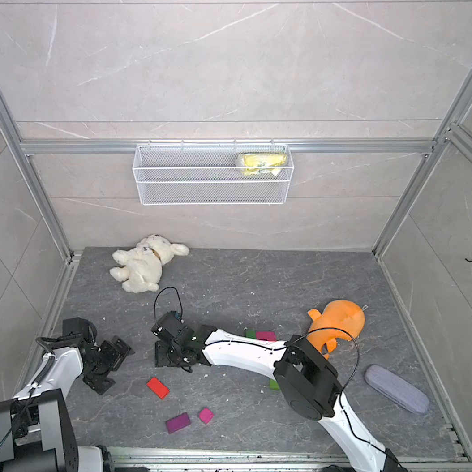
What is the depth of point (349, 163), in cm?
99.7
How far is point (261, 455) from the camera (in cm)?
81.7
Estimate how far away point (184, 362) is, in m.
0.720
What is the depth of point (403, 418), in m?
0.850
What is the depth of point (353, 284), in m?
1.141
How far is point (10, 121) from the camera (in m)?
0.874
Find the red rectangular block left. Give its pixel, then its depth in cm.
(161, 390), 89.6 cm
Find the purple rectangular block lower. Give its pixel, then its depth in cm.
(177, 422), 84.3 cm
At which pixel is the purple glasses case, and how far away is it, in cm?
(387, 382), 87.6 cm
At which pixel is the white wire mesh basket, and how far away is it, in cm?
(197, 169), 87.7 cm
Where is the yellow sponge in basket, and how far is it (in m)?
(256, 163), 0.864 m
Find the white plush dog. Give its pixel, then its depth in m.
(139, 269), 1.046 m
